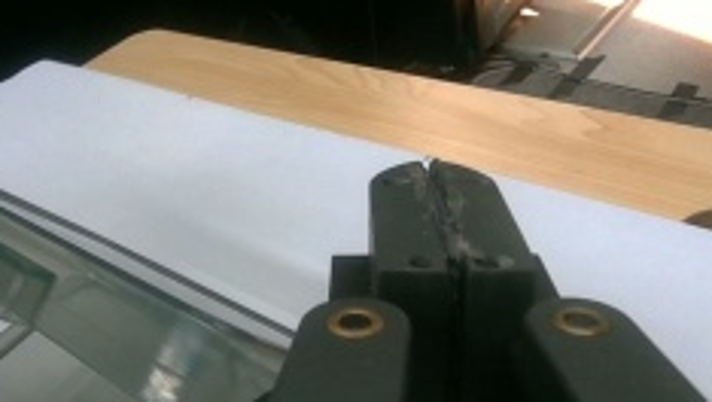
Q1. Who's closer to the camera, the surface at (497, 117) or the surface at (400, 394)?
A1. surface at (400, 394)

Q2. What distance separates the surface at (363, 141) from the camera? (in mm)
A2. 387

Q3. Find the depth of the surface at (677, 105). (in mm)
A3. 1523

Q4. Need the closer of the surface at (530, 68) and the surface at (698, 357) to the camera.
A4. surface at (698, 357)

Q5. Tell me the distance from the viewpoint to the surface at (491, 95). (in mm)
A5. 437

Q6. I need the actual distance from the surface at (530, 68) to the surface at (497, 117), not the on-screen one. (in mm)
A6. 1430

